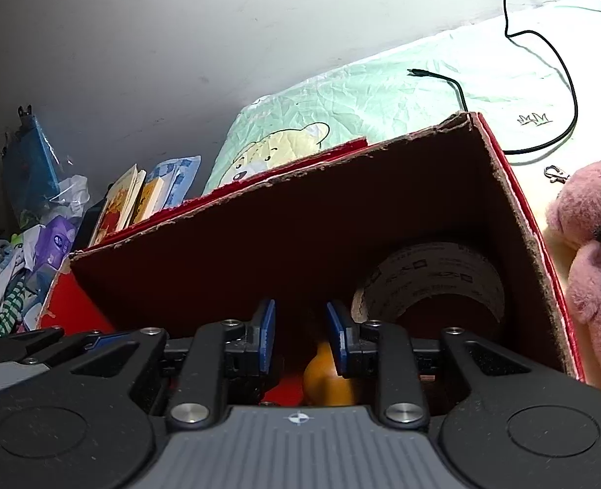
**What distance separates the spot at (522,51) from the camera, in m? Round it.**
It's roughly 0.34 m from the lens.

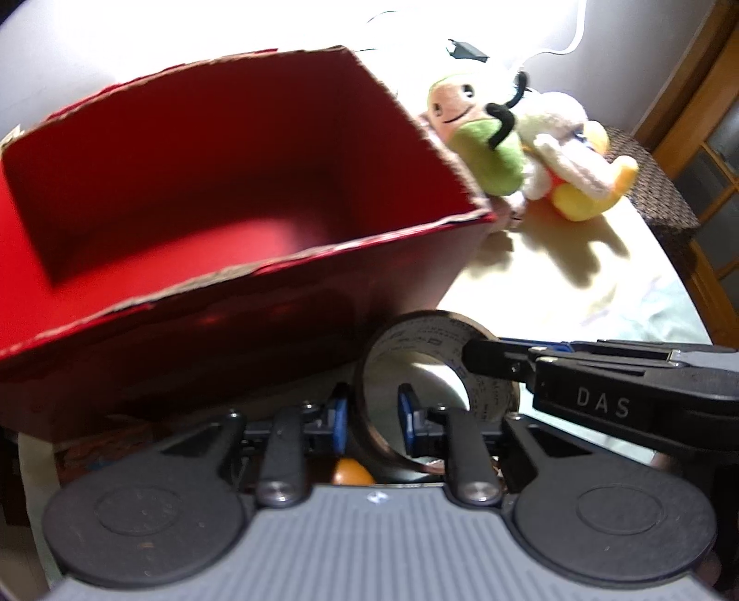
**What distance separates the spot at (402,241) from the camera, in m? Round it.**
It's roughly 0.12 m from the lens.

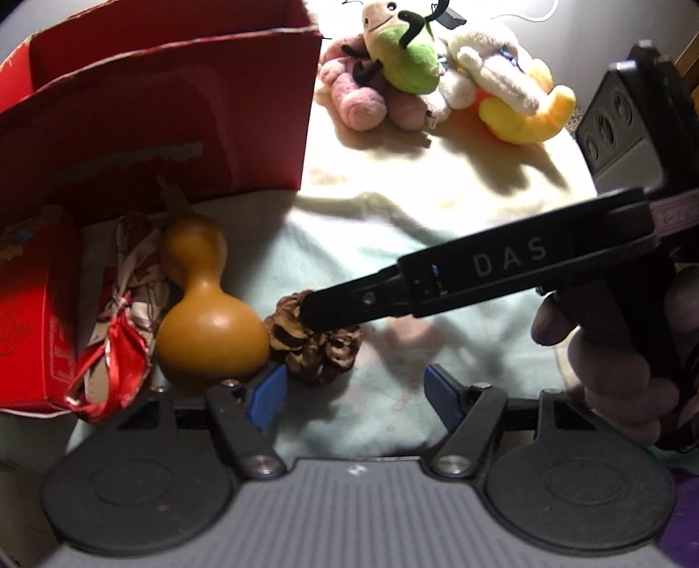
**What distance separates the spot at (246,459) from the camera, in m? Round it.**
It's roughly 0.06 m from the lens.

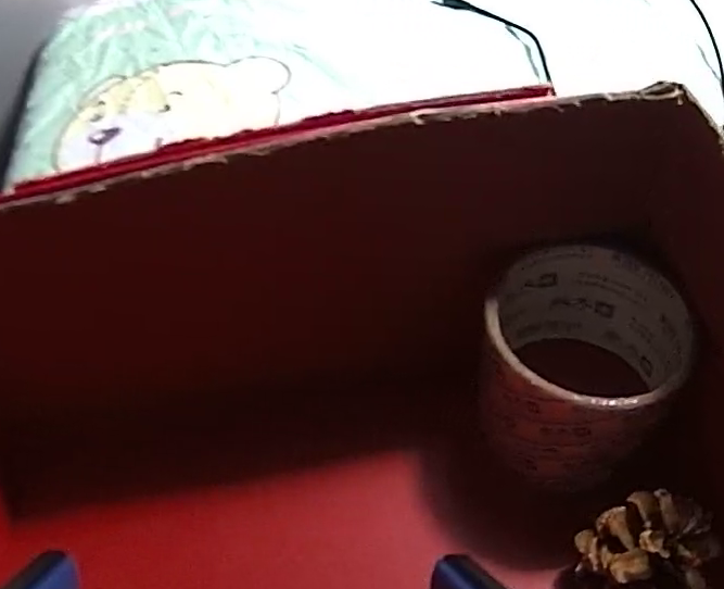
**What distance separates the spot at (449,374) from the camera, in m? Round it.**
It's roughly 0.35 m from the lens.

